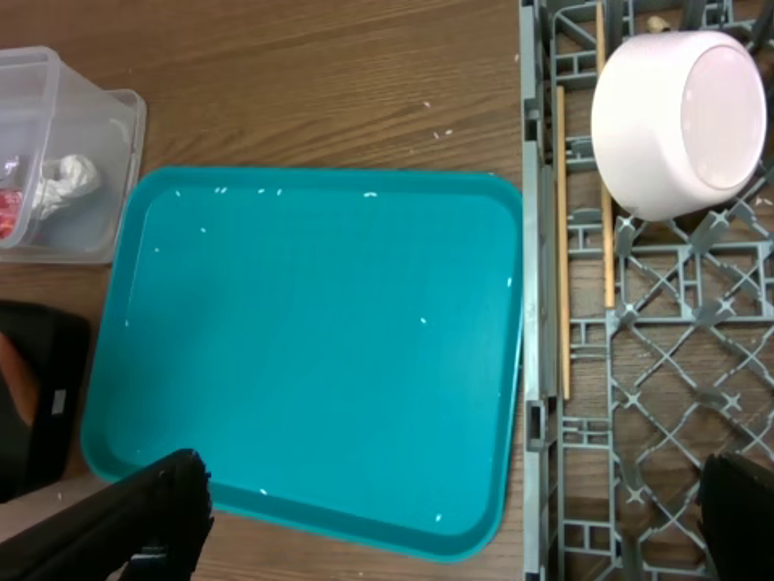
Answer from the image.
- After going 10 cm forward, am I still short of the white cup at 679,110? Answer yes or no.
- yes
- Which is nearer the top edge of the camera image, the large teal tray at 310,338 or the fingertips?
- The large teal tray at 310,338 is closer to the top edge than the fingertips.
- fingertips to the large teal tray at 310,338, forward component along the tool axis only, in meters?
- Around 0.328 m to go.
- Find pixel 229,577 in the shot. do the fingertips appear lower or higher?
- In the shot, the fingertips appear higher than pixel 229,577.
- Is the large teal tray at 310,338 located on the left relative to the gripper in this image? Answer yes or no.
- yes
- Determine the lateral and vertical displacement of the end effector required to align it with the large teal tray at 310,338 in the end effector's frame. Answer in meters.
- Move the gripper 0.129 m to the left and 0.160 m down.
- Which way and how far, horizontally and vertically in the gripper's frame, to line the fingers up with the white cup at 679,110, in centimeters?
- The in-plane displacement from the gripper axis to the white cup at 679,110 amounts to 12.0 cm to the right and 4.2 cm up.
